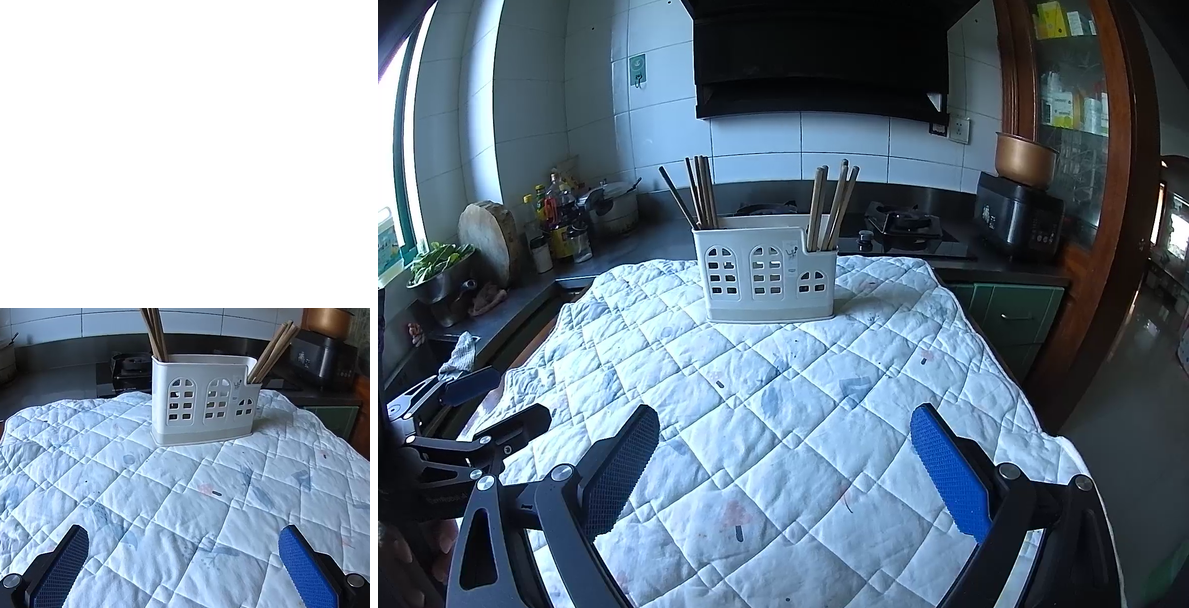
The depth of the white utensil holder seen at (205, 400) is 15.8 inches.
The z-distance from the camera to the spot at pixel (247, 446) is 17.8 inches.
Given the spot at pixel (300, 371) and the spot at pixel (327, 470), the farther one from the lens is the spot at pixel (300, 371).
Seen from the camera, the spot at pixel (204, 547) lies at a depth of 10.3 inches.
